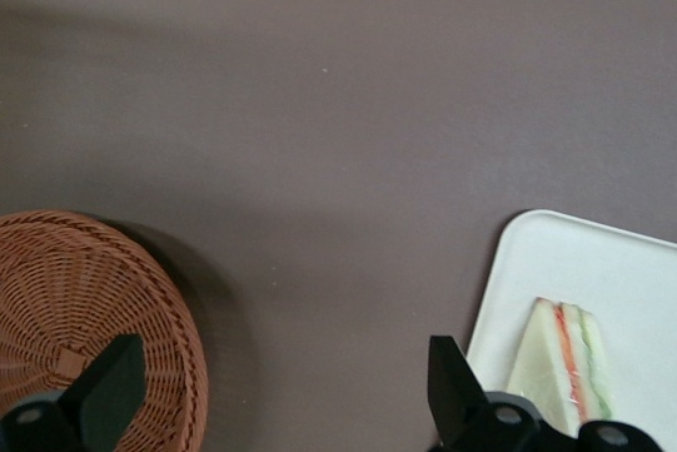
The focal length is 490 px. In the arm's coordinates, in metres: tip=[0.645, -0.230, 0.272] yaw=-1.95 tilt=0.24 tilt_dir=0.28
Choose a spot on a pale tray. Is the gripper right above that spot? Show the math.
Pale tray: at (662, 292)
Where the gripper would land: (355, 250)
Error right in the picture ~ 0.250 m
Error up in the picture ~ -0.033 m
Picture right, in the arm's axes = (cos(yaw), sin(yaw)) = (cos(-1.95), sin(-1.95)) = (-0.370, -0.929)
Picture up, in the arm's axes = (-sin(yaw), cos(yaw)) = (0.929, -0.370)
Move = error right * picture right + error up * picture up = 0.250 * (-0.370, -0.929) + (-0.033) * (0.929, -0.370) = (-0.123, -0.220) m
Target = tip + move = (0.645, -0.230) + (-0.123, -0.220) = (0.522, -0.450) m
Length of the move = sqrt((-0.123)**2 + (-0.220)**2) = 0.252 m
Lined up (within 0.02 m)? 0.252 >= 0.02, so no
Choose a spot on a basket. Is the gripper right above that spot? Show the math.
Basket: at (35, 306)
Where the gripper would land: (355, 250)
Error right in the picture ~ -0.302 m
Error up in the picture ~ -0.053 m
Picture right, in the arm's axes = (cos(yaw), sin(yaw)) = (cos(-1.95), sin(-1.95)) = (-0.370, -0.929)
Picture up, in the arm's axes = (-sin(yaw), cos(yaw)) = (0.929, -0.370)
Move = error right * picture right + error up * picture up = -0.302 * (-0.370, -0.929) + (-0.053) * (0.929, -0.370) = (0.063, 0.300) m
Target = tip + move = (0.645, -0.230) + (0.063, 0.300) = (0.708, 0.070) m
Length of the move = sqrt(0.063**2 + 0.300**2) = 0.307 m
Lined up (within 0.02 m)? 0.307 >= 0.02, so no
